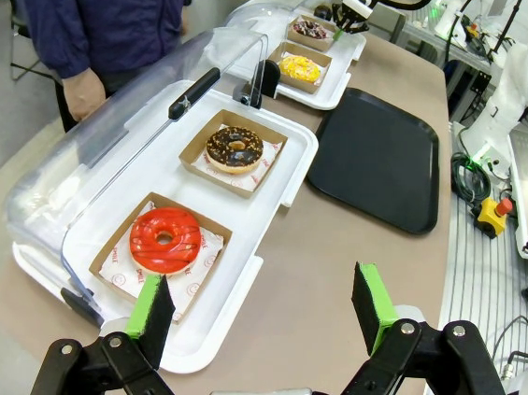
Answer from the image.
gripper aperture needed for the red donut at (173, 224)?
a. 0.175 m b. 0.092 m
b.

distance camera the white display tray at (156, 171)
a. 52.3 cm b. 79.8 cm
a.

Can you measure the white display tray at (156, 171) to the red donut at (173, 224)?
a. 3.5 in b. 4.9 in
b.

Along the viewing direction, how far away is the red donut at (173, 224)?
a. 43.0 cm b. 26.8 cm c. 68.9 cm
a.

